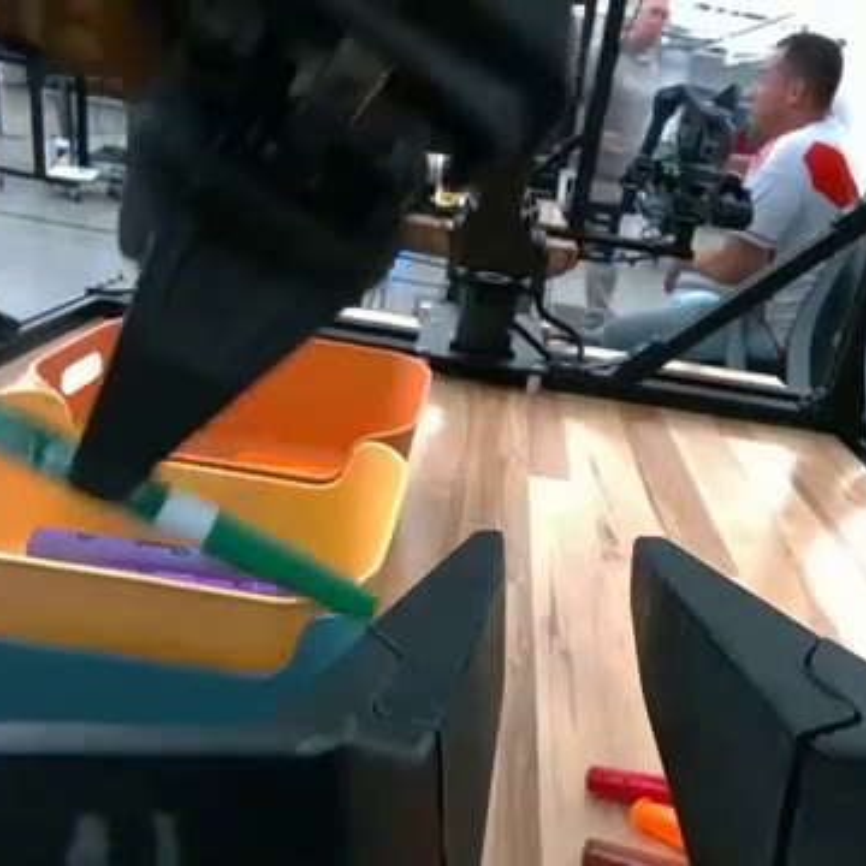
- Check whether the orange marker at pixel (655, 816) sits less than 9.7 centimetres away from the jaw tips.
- nope
